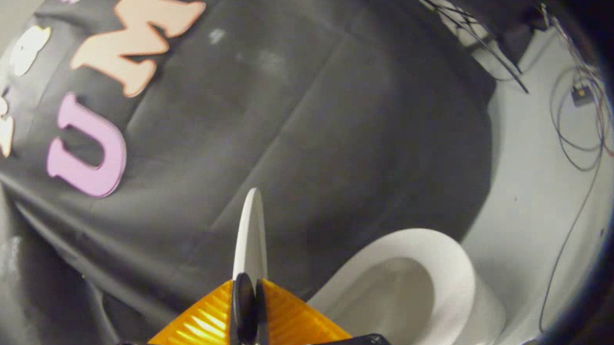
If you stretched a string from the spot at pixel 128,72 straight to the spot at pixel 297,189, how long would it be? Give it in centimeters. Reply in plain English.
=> In the real scene, the spot at pixel 128,72 and the spot at pixel 297,189 are separated by 55.7 centimeters, point to point.
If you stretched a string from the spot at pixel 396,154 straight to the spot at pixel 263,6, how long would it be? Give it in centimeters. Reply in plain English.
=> In the real scene, the spot at pixel 396,154 and the spot at pixel 263,6 are separated by 50.5 centimeters, point to point.
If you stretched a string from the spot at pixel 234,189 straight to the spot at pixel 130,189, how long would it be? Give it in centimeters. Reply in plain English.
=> In the real scene, the spot at pixel 234,189 and the spot at pixel 130,189 are separated by 29.0 centimeters, point to point.
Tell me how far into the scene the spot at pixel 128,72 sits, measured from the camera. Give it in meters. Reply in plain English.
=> Seen from the camera, the spot at pixel 128,72 lies at a depth of 0.479 meters.
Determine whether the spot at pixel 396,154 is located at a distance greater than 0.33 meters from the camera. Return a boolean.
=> true
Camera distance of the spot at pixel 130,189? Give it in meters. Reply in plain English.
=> The spot at pixel 130,189 appears at a camera distance of 0.528 meters.
